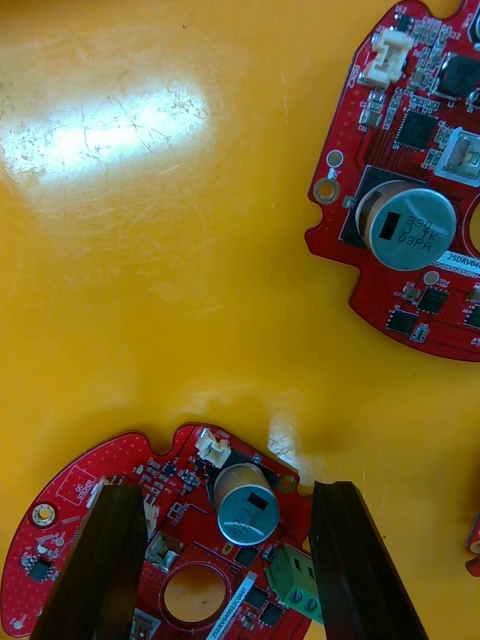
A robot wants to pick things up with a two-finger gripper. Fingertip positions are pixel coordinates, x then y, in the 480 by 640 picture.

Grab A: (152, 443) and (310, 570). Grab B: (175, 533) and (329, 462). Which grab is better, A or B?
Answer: B

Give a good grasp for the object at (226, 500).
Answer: [[176, 497], [317, 504]]

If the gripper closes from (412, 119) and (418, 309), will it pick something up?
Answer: Yes

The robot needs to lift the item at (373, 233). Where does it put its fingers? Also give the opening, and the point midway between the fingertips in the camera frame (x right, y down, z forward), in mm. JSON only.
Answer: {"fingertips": [[360, 307], [431, 132]], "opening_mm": 38, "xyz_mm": [35, -18, 84]}

